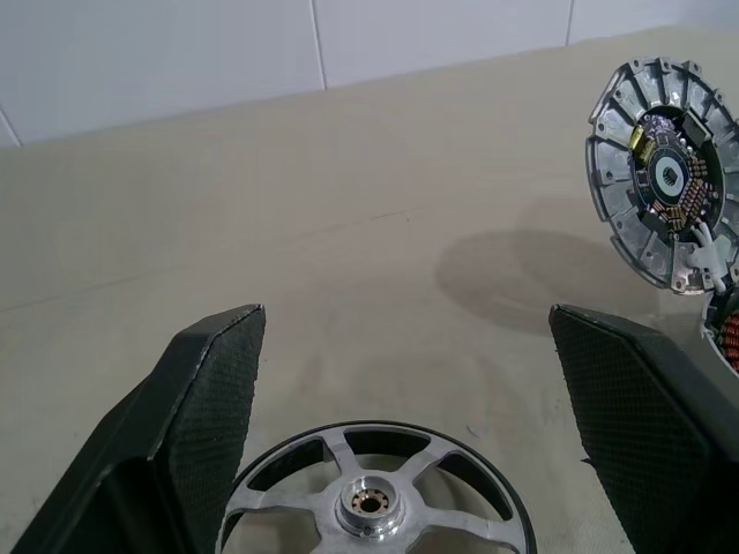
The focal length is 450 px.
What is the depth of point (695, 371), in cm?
6.7
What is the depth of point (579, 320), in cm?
9.0
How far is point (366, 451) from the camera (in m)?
0.151
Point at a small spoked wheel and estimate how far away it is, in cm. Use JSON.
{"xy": [375, 510], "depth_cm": 11.4}
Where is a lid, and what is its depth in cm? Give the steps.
Pixel: (663, 143)
Edges: (662, 58), (662, 286)
Size in pixels = 286 − 58 = 228 px
Physical size ≈ 8.9 cm
Distance from the camera = focal length × physical size / size in pixels = 450 × 8.9 / 228 = 17.6 cm
